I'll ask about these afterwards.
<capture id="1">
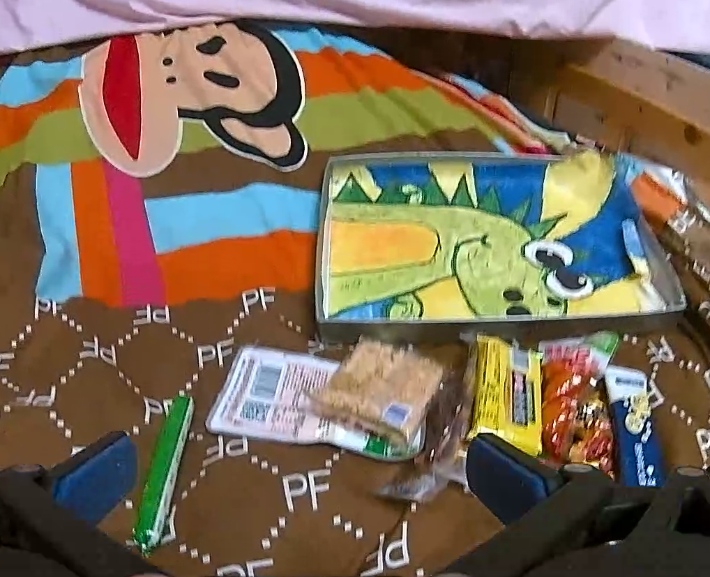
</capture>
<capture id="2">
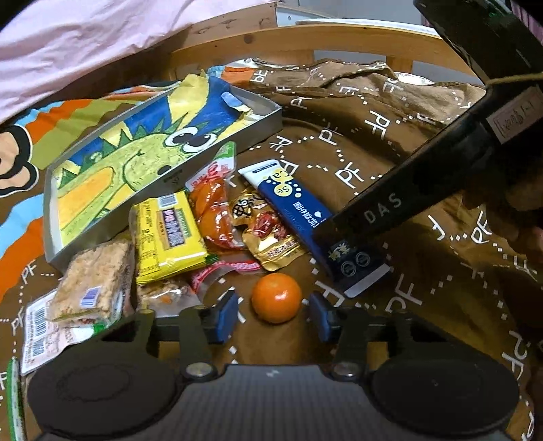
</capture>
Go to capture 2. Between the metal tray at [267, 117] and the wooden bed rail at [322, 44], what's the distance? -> ~22.9 centimetres
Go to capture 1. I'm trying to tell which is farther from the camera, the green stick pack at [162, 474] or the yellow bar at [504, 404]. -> The yellow bar
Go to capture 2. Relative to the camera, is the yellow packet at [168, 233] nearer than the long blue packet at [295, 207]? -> Yep
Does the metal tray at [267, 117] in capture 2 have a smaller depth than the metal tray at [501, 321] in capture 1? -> Yep
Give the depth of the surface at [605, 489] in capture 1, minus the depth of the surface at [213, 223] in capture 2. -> -12.3 centimetres
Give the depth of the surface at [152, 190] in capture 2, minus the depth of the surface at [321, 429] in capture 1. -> -11.2 centimetres
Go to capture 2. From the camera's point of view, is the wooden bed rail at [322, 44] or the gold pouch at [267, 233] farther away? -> The wooden bed rail
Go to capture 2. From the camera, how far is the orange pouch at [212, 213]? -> ~21.1 centimetres
